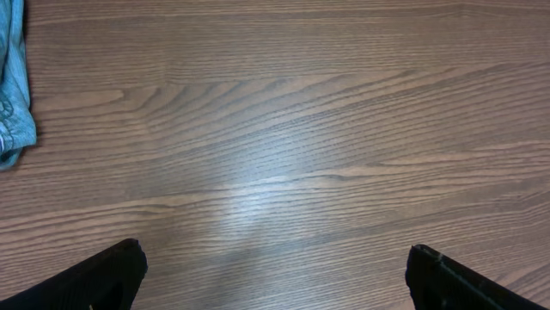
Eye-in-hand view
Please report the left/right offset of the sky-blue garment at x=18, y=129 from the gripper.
23.5 cm left
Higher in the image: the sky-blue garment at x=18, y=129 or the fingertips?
the sky-blue garment at x=18, y=129
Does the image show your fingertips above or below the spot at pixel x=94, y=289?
above
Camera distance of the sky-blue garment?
25.2 cm
